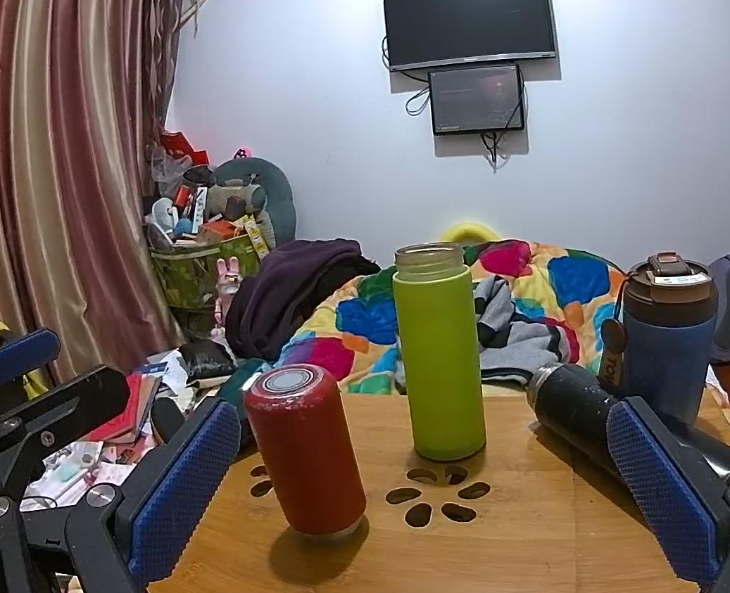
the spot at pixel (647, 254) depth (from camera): 6ft.
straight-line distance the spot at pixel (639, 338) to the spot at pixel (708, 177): 6ft.
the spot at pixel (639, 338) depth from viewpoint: 1ft.
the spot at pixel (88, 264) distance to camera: 5ft.
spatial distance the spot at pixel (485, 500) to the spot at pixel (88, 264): 6ft.
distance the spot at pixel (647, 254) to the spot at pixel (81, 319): 8ft.
